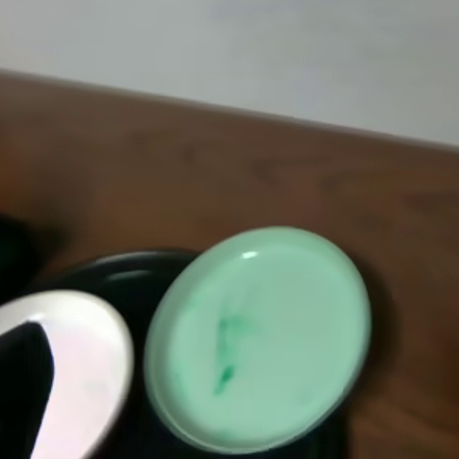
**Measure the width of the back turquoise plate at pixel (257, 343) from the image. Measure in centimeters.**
18.8 cm, roughly.

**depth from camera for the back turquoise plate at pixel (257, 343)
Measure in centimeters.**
The back turquoise plate at pixel (257, 343) sits about 41.1 cm away.

